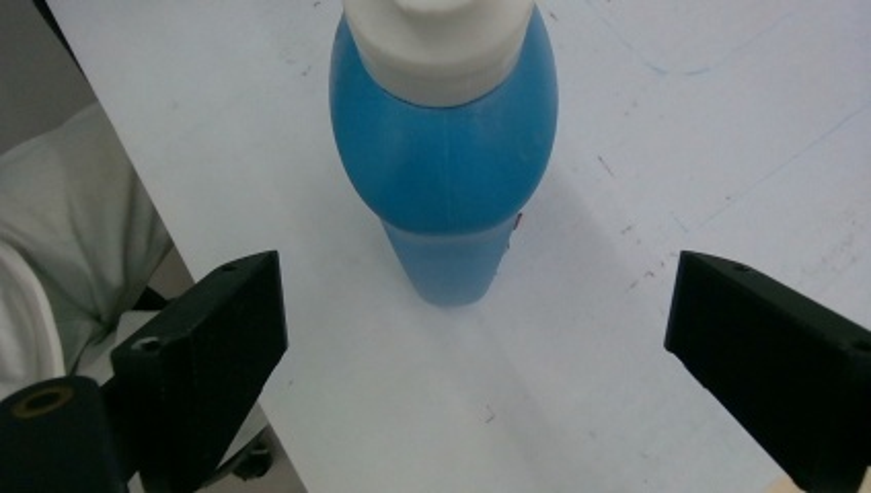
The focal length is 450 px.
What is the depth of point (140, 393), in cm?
6.1
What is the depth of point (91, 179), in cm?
41.8
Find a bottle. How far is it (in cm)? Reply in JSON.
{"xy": [442, 72], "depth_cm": 7.4}
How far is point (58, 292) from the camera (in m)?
0.406
